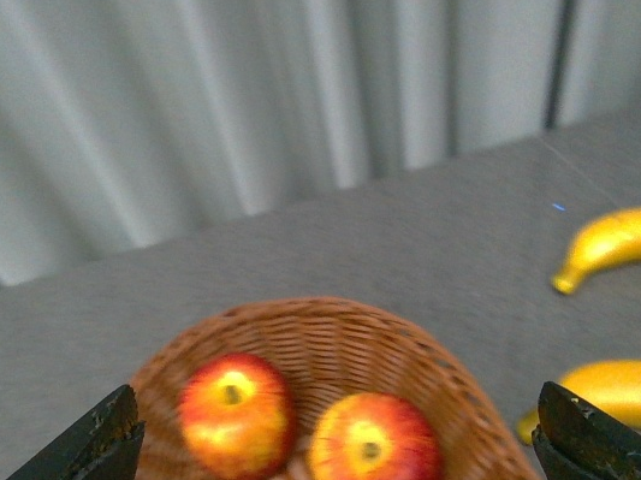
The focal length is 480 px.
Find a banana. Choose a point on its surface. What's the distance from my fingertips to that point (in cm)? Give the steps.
Where the fingertips would meet: at (326, 390), depth: about 10.2 cm
Banana: at (628, 235), depth: about 36.3 cm
Forward = object depth - fingertip depth = 36.3 - 10.2 = 26.1 cm
Right of the fingertips: about 25.3 cm
Down from the fingertips: about -6.3 cm
Straight-line distance = sqrt(forward^2 + right^2 + down^2) = sqrt(26.1^2 + 25.3^2 + (-6.3)^2) = 36.9 cm
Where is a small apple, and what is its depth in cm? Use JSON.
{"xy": [374, 457], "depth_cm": 23.9}
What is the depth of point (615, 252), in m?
0.365
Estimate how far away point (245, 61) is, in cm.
45.6
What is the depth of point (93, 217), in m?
0.554
